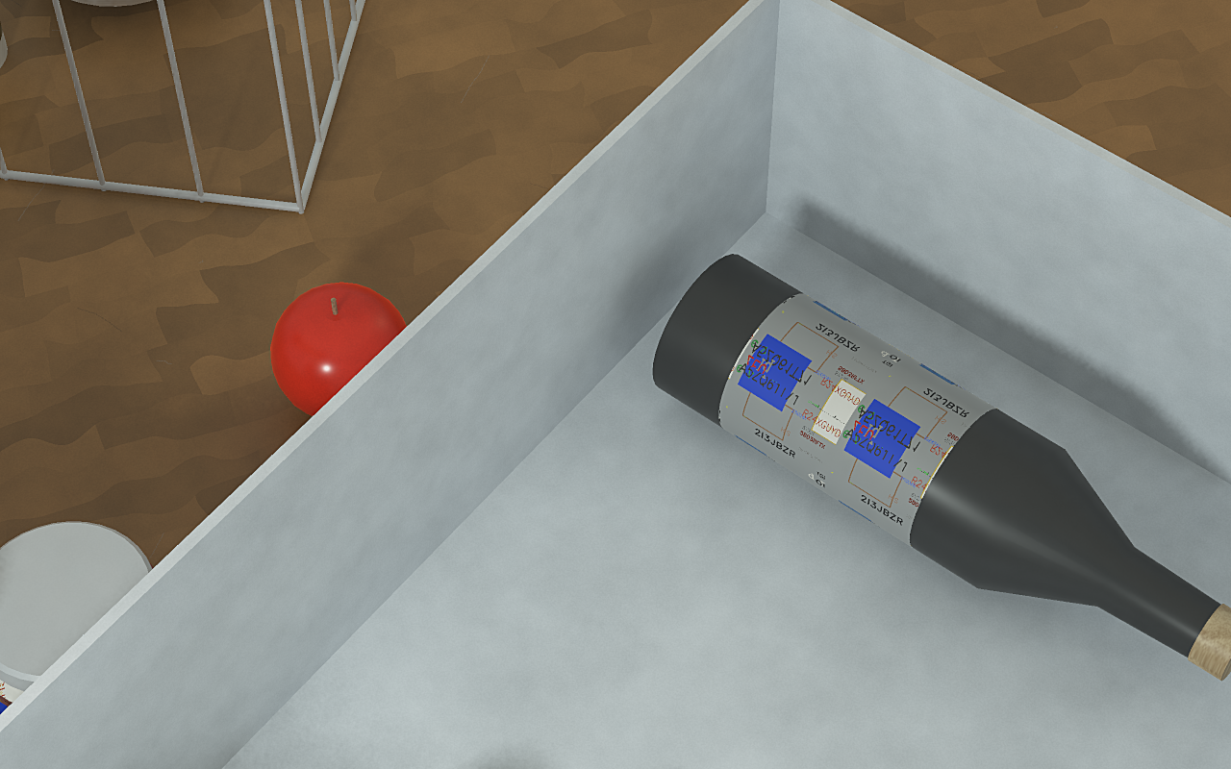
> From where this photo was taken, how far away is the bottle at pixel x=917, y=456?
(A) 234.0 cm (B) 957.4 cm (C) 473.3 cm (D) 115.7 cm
(D) 115.7 cm
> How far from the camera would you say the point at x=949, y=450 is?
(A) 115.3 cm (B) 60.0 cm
(A) 115.3 cm
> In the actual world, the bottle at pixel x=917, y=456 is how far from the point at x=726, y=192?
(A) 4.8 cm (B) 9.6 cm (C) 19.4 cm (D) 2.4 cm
(C) 19.4 cm
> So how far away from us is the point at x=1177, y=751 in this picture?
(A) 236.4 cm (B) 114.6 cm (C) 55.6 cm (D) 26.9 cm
(B) 114.6 cm
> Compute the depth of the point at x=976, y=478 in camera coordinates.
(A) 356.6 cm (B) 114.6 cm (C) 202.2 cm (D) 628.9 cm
(B) 114.6 cm
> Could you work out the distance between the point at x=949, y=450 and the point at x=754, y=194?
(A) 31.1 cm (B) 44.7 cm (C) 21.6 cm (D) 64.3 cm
(C) 21.6 cm
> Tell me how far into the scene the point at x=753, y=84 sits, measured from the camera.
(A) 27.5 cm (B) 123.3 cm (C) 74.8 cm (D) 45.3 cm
(B) 123.3 cm
